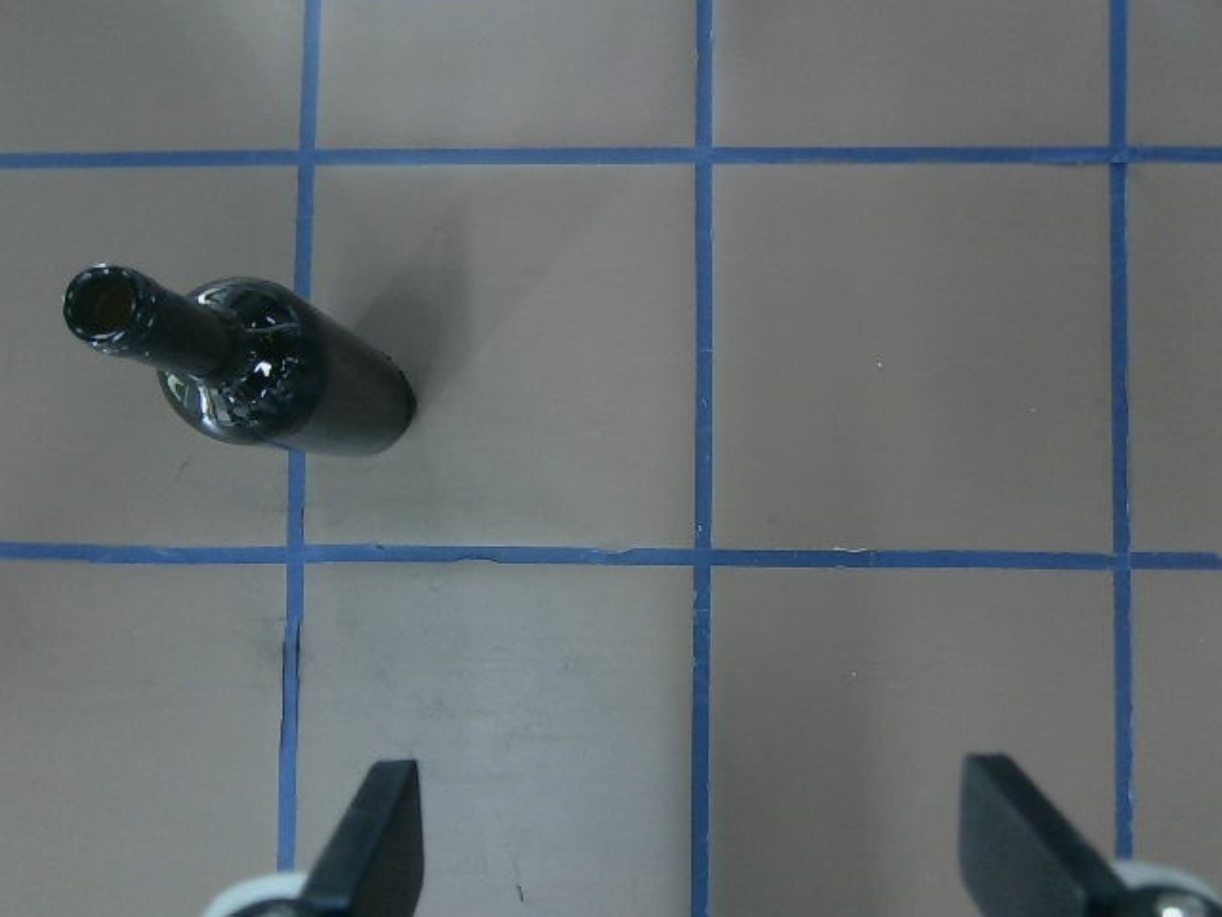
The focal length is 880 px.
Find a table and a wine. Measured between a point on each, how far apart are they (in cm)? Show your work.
Table: at (898, 365), depth ≈ 51.8 cm
Wine: at (270, 373), depth ≈ 35.5 cm
Difference across the image ≈ 30.4 cm
Depth difference = 51.8 − 35.5 = 16.3 cm
Distance = √(difference across the image² + depth difference²) = √(30.4² + 16.3²) = 34.5 cm
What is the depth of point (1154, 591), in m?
0.506
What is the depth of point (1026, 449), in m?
0.512
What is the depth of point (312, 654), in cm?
52.1
